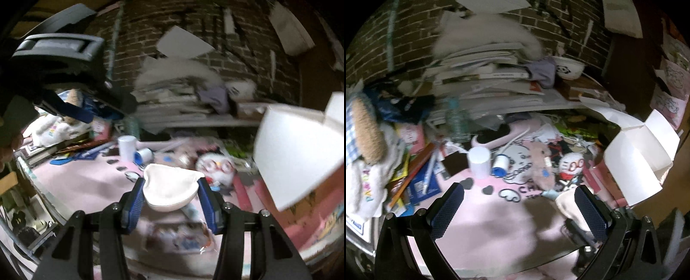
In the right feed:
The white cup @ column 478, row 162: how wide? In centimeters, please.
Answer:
That'd be about 3.9 cm.
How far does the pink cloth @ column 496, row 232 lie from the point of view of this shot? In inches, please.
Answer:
Close to 7.0 in.
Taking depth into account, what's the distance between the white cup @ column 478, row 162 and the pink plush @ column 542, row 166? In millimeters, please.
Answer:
Somewhere around 120 mm.
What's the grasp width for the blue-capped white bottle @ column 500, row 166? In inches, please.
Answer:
About 1.2 in across.
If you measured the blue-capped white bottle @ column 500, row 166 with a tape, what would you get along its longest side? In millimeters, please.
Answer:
Around 46 mm long.
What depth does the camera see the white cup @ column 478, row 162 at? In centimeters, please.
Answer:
I'd say 21.0 cm.
